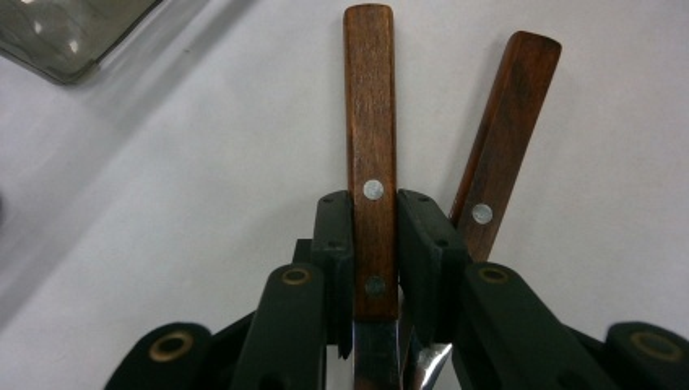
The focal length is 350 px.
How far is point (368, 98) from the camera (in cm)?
9.1
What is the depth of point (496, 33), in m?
0.121
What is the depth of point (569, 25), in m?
0.121
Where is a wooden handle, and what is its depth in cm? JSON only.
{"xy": [369, 52], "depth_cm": 9.3}
